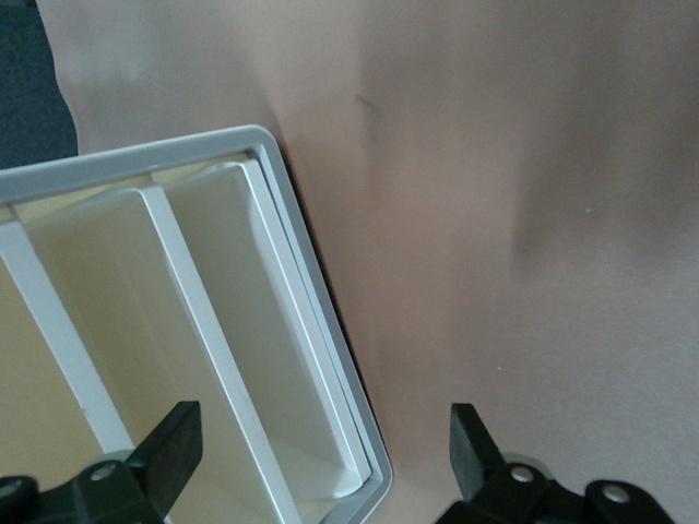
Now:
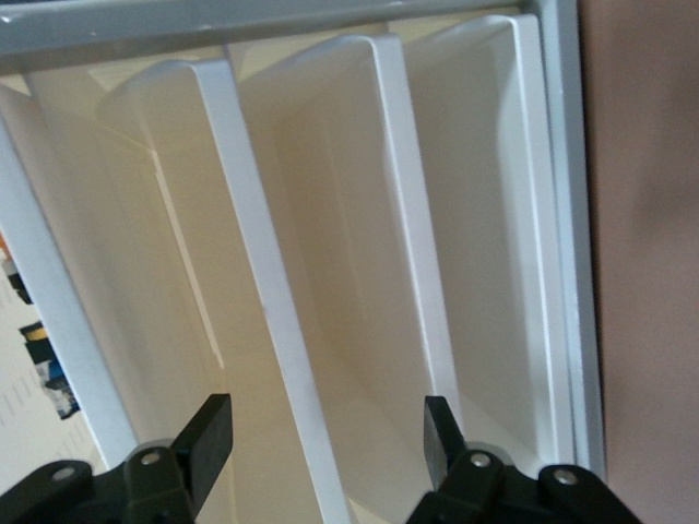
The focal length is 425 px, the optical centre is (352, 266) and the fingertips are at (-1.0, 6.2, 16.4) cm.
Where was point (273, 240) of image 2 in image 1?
[82, 351]
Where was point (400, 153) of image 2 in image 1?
[178, 266]
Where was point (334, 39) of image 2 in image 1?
[107, 192]
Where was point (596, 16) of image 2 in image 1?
[293, 154]
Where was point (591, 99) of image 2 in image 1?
[306, 210]
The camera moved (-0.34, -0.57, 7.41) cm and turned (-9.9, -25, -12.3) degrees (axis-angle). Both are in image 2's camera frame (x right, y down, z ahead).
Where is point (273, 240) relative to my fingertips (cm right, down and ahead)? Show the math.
Same point in image 1: (82, 351)
Lens distortion: small, but the parallax is too slight for a reliable depth
Depth ≈ 15.6 cm
Right of the camera = (x - centre x) * depth / focal length = (273 - 352) * 15.6 / 425 = -2.9 cm
Down from the camera = (y - centre y) * depth / focal length = (240 - 266) * 15.6 / 425 = -1.0 cm
Offset = (right, down, depth) - fingertips = (-2.9, -1.0, 15.6) - (-1.0, 6.2, 16.4) = (-1.9, -7.2, -0.8) cm
Is that point where the fingertips would close? no
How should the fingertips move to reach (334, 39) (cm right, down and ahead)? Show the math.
Same point in image 1: (107, 192)
Lens distortion: small
Without the rotation = (107, 192) rotated by (9.9, 25, 12.3) degrees = (334, 99)
Parallax in y = 99 - 39 = 60 px
Pixels from centre = 99 - 266 = -167 px
Depth = (focal length * move down - pixels from centre * move ahead) / parallax = (425 * (-0.57) - (-167) * 7.41) / 60 = (-242.25 - (-1237.47)) / 60 = 995.22 / 60 = 16.6 cm
Right of the camera = (x - centre x) * depth / focal length = (334 - 352) * 16.6 / 425 = -0.7 cm
Down from the camera = (y - centre y) * depth / focal length = (39 - 266) * 16.6 / 425 = -8.9 cm
Offset = (right, down, depth) - fingertips = (-0.7, -8.9, 16.6) - (-1.0, 6.2, 16.4) = (0.3, -15.1, 0.2) cm
Is that point where the fingertips would close? no
